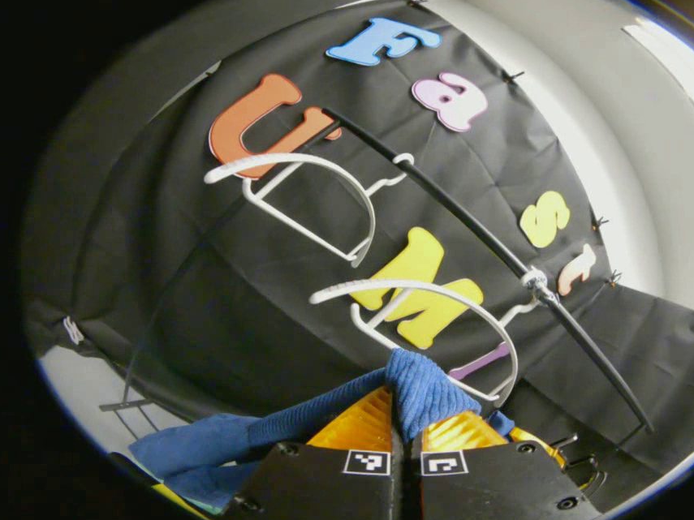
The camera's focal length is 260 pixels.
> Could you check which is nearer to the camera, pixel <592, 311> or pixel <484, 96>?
Pixel <484, 96>.
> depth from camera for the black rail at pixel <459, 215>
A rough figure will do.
Around 29 centimeters.
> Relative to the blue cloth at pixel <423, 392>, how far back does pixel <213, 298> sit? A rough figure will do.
Around 54 centimeters.
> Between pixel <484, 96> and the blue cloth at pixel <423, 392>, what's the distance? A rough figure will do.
Around 85 centimeters.
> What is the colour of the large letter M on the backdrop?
The letter M is yellow.
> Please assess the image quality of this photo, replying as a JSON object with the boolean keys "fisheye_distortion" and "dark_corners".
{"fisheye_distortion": true, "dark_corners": true}
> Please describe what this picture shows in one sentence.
A gripper with orange fingers holds a piece of ribbed fabric in front of a dark rail bearing white hangers, with a black backdrop decorated with colourful letters behind it.
